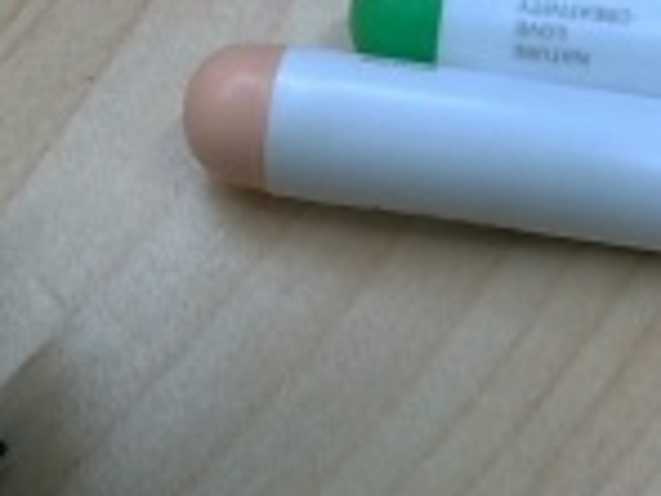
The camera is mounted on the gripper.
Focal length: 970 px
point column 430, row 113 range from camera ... 9.3 centimetres
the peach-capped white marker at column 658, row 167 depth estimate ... 9.1 centimetres
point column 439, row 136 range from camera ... 9.4 centimetres
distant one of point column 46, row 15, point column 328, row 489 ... Point column 46, row 15
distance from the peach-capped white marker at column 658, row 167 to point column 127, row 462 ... 5.9 centimetres
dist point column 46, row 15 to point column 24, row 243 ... 2.9 centimetres
